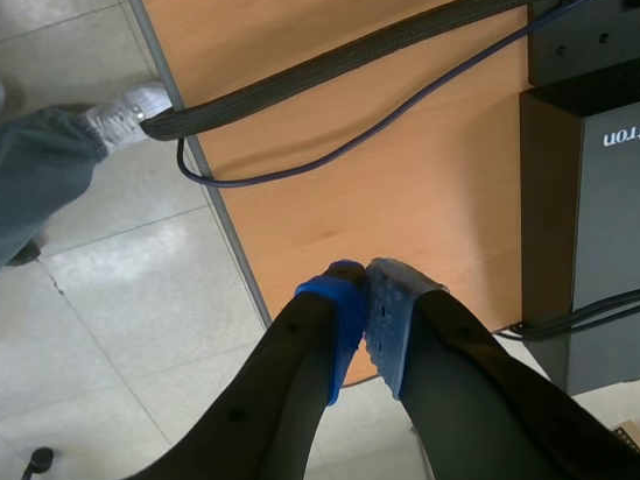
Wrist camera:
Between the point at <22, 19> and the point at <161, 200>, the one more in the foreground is the point at <22, 19>.
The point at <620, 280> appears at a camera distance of 33.2cm.
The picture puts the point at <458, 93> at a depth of 32.9cm.
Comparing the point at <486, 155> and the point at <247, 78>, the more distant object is the point at <486, 155>.
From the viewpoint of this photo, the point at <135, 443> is 149.5cm away.
